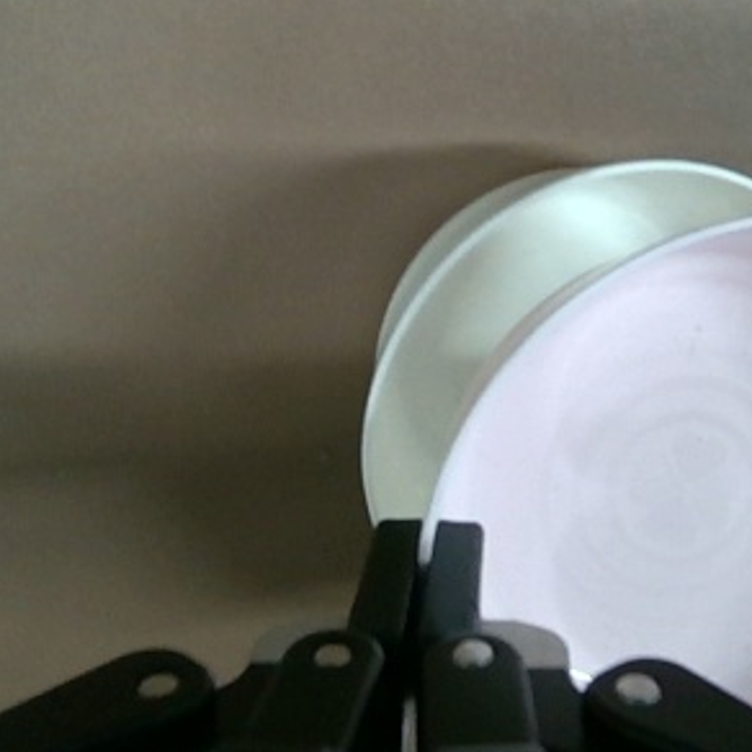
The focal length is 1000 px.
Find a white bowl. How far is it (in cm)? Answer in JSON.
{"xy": [475, 315], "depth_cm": 22.4}
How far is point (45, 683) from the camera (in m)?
0.231
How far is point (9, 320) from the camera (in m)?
0.212
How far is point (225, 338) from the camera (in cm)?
22.6
